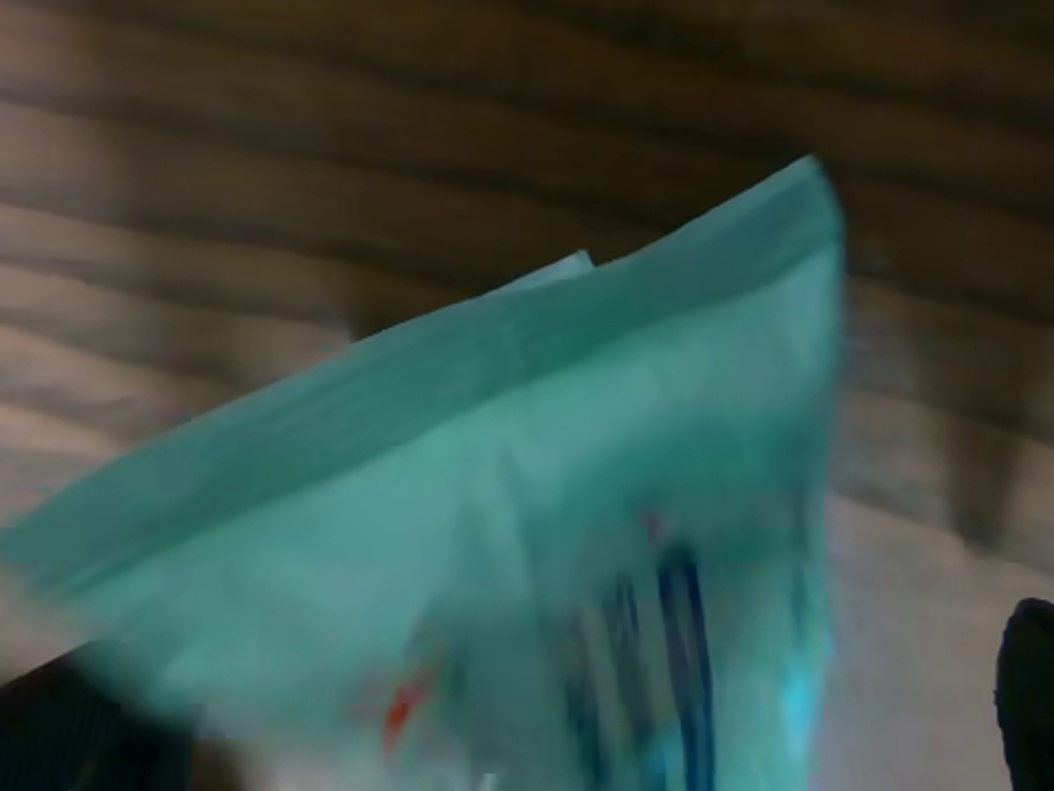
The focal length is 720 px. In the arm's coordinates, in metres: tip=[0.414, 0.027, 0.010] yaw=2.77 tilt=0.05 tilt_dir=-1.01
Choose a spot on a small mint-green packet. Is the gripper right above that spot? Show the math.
Small mint-green packet: at (457, 561)
Where the gripper would land: (545, 560)
Error right in the image: about -0.006 m
Error up in the image: about 0.032 m
Image right, in the arm's axes = (cos(yaw), sin(yaw)) = (cos(2.77), sin(2.77)) = (-0.932, 0.363)
Image up, in the arm's axes = (-sin(yaw), cos(yaw)) = (-0.363, -0.932)
Move = error right * image right + error up * image up = -0.006 * (-0.932, 0.363) + 0.032 * (-0.363, -0.932) = (-0.006, -0.032) m
New position = tip + move = (0.414, 0.027) + (-0.006, -0.032) = (0.408, -0.005) m
Length of the move = sqrt((-0.006)^2 + (-0.032)^2) = 0.033 m
Lined up (within 0.02 m)? 0.033 >= 0.02, so no
